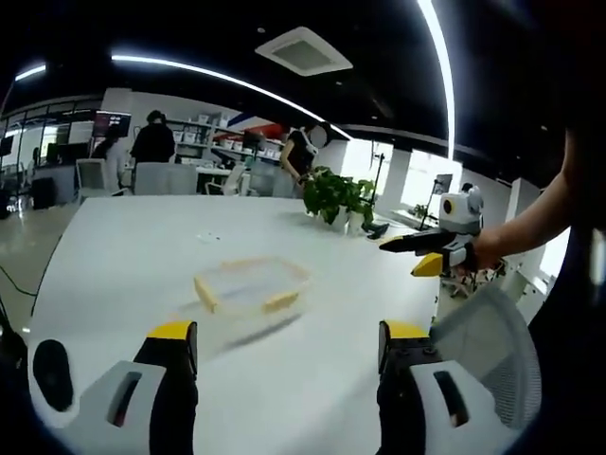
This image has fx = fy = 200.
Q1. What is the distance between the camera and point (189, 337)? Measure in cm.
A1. ~8.1 cm

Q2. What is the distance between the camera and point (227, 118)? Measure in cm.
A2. ~487.8 cm

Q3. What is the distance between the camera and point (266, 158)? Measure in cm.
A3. ~530.3 cm

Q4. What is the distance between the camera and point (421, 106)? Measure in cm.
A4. ~268.5 cm

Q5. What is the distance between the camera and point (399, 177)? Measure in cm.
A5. ~509.7 cm

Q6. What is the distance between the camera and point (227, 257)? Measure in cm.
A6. ~47.3 cm

